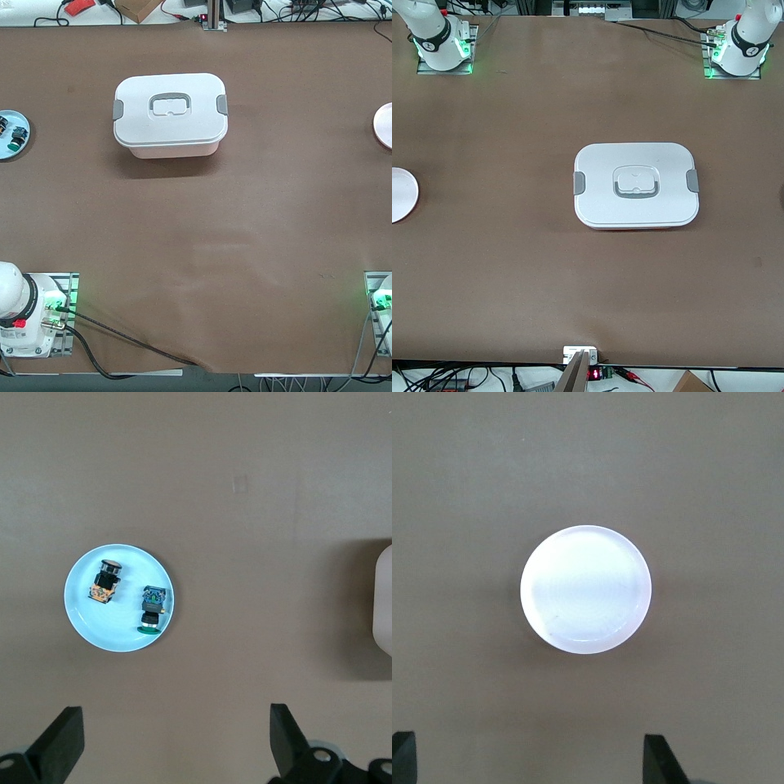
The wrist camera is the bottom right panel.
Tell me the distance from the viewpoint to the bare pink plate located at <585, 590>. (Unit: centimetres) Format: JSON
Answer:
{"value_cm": 56.4}
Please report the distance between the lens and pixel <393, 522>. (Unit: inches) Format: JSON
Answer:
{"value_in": 20.9}
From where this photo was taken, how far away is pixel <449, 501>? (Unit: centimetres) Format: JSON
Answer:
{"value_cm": 53.2}
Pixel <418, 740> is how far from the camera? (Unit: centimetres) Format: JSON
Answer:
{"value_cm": 58.6}
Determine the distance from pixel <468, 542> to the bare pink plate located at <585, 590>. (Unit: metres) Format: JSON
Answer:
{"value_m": 0.181}
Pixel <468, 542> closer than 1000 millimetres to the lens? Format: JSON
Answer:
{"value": true}
